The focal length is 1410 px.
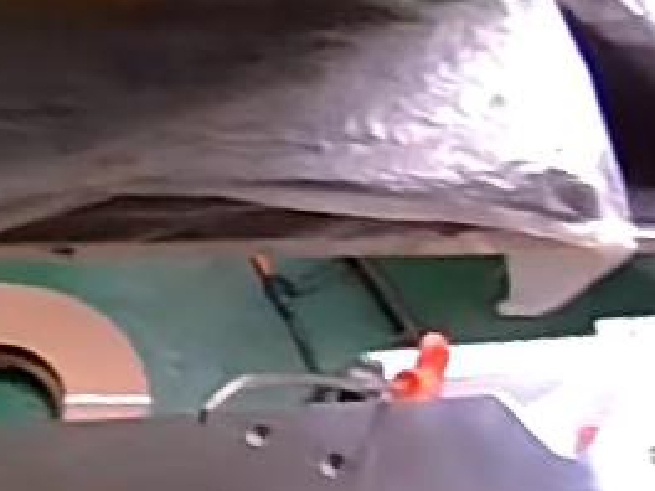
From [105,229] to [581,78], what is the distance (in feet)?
0.749

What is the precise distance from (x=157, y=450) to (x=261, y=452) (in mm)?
57

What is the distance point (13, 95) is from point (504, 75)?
22.2 centimetres

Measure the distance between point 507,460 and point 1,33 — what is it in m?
0.332

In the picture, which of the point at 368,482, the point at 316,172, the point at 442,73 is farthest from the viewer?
the point at 368,482

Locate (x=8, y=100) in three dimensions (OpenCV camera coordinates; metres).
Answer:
(-0.145, -0.066, 0.631)

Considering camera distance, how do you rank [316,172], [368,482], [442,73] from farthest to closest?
[368,482] → [442,73] → [316,172]

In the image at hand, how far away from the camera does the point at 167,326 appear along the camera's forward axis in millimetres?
1923

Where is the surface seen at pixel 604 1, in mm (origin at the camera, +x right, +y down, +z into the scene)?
(130, -116, 684)

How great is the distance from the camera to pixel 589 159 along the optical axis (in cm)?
61.2

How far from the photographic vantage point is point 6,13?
66.4 cm

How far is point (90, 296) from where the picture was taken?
1.931 metres

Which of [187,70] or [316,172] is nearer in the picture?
[316,172]

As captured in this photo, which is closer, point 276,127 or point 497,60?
point 276,127

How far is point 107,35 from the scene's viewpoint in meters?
0.656

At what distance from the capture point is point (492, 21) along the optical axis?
666 millimetres

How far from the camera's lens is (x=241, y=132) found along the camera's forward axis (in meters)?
0.586

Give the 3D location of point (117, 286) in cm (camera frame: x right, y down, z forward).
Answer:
(-28.9, 5.7, 192.9)

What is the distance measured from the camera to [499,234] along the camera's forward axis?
1.955 feet

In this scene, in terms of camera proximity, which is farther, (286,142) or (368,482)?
(368,482)

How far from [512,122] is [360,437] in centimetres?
19.3

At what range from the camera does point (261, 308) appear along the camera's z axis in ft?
6.375

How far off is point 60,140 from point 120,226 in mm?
58
